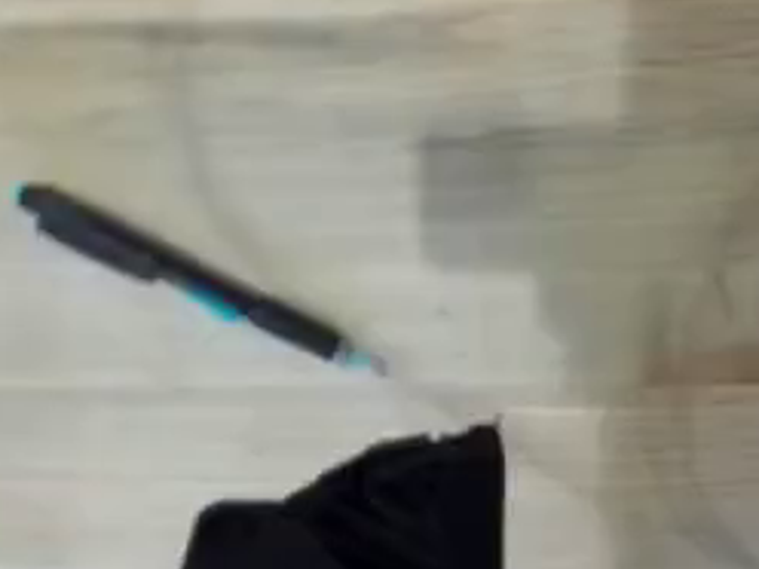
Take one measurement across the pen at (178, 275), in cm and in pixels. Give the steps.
Actual size ≈ 14.1 cm
Edge pixels: (20, 196), (365, 369)
Size in the image = √((365 - 20)² + (369 - 196)²) = 386 px
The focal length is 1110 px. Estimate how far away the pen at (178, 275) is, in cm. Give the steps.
Distance = focal length · actual size / size in the image = 1110 · 14.1 / 386 = 40.5 cm
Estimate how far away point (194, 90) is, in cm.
40.3
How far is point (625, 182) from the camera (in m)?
0.406
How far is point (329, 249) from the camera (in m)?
0.418
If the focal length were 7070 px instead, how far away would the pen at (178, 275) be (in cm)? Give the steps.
Distance = focal length · actual size / size in the image = 7070 · 14.1 / 386 = 258.3 cm
